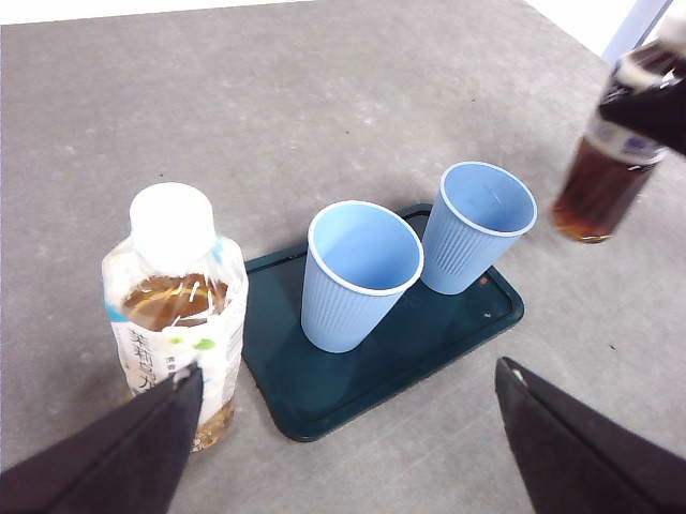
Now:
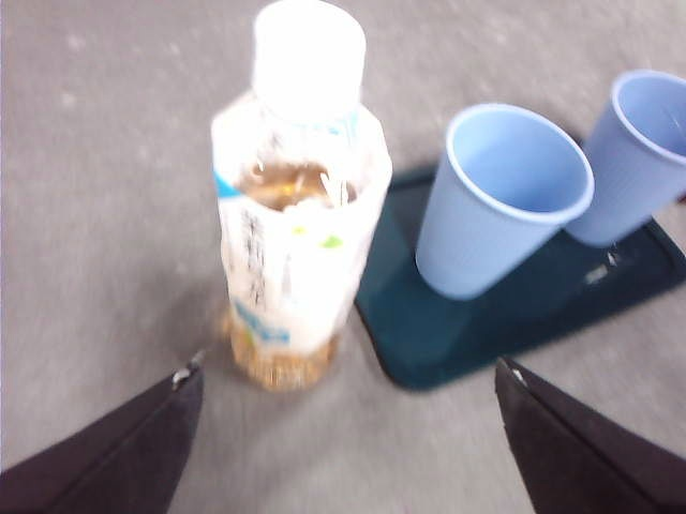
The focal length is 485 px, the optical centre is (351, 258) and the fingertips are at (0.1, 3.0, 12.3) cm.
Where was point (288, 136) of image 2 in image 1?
[162, 273]
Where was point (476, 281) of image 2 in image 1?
[349, 341]
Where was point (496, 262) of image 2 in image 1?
[363, 326]
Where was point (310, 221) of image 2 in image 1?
[184, 333]
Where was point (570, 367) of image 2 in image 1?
[433, 400]
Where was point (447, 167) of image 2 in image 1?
[310, 258]
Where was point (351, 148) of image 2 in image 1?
[214, 271]
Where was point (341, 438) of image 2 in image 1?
[240, 489]
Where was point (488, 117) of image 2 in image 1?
[340, 213]
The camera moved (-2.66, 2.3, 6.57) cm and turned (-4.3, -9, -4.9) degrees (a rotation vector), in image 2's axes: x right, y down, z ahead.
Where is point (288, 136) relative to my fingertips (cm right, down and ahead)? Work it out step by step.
Same point in image 1: (162, 273)
Lens distortion: small
With the camera's turn undone = (162, 273) rotated by (4.3, 9, 4.9) degrees = (246, 224)
Parallax in y = 224 - 136 = 88 px
Pixels from centre = 224 - 258 = -34 px
Depth = (focal length · move down - pixels from centre · move ahead) / parallax = (485 · 2.3 - (-34) · 6.57) / 88 = (1115.5 - (-223.38)) / 88 = 1338.88 / 88 = 15.2 cm
Right of the camera = (x - centre x) · depth / focal length = (288 - 351) · 15.2 / 485 = -2.0 cm
Down from the camera = (y - centre y) · depth / focal length = (136 - 258) · 15.2 / 485 = -3.8 cm
Offset = (right, down, depth) - fingertips = (-2.0, -3.8, 15.2) - (0.1, 3.0, 12.3) = (-2.1, -6.8, 2.9) cm
If I closed now, would that point be between the fingertips? no
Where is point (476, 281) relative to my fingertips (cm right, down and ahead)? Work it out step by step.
Same point in image 1: (349, 341)
Lens distortion: small
With the camera's turn undone = (349, 341) rotated by (4.3, 9, 4.9) degrees = (420, 307)
Parallax in x = 420 - 476 = -56 px
Pixels from centre = 420 - 351 = 69 px
Depth = (focal length · move right - pixels from centre · move ahead) / parallax = (485 · (-2.66) - 69 · 6.57) / (-56) = (-1290.1 - 453.33) / (-56) = -1743.43 / (-56) = 31.1 cm
Right of the camera = (x - centre x) · depth / focal length = (476 - 351) · 31.1 / 485 = 8.0 cm
Down from the camera = (y - centre y) · depth / focal length = (281 - 258) · 31.1 / 485 = 1.5 cm
Offset = (right, down, depth) - fingertips = (8.0, 1.5, 31.1) - (0.1, 3.0, 12.3) = (7.9, -1.5, 18.8) cm
If I closed now, would that point be between the fingertips? no
